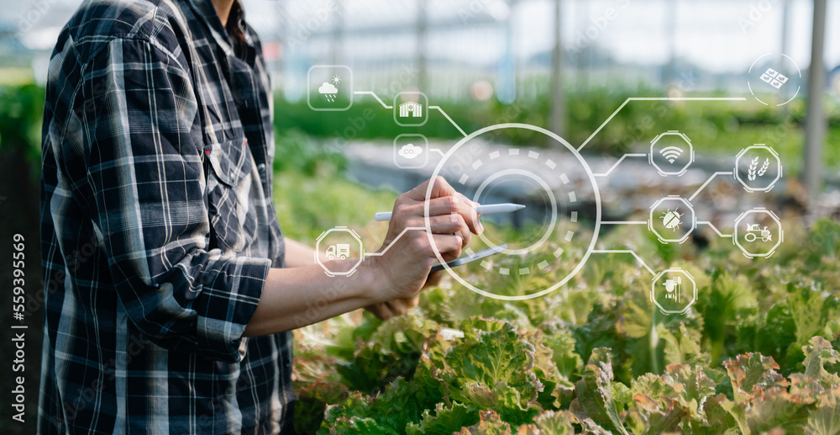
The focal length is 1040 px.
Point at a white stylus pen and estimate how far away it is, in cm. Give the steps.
Location: (477, 209)
Opposite edges: (373, 216), (524, 206)
Apparent span = √((524 − 373)² + (216 − 206)²) = 151 px
True span ≈ 16.5 cm
Depth = focal length × true span ÷ apparent span = 1040 × 16.5 ÷ 151 = 113.6 cm
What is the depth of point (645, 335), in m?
1.328
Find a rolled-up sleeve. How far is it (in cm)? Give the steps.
Location: (160, 203)
Opposite edges: (110, 41), (208, 357)
Apparent span = √((208 − 110)² + (357 − 41)²) = 331 px
True span ≈ 34.1 cm
Depth = focal length × true span ÷ apparent span = 1040 × 34.1 ÷ 331 = 107.1 cm
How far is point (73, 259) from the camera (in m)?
1.162
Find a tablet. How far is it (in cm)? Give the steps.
Location: (470, 257)
Opposite edges: (429, 271), (506, 246)
Apparent span = √((506 − 429)² + (271 − 246)²) = 81 px
True span ≈ 9.0 cm
Depth = focal length × true span ÷ apparent span = 1040 × 9.0 ÷ 81 = 115.6 cm
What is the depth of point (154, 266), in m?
1.059
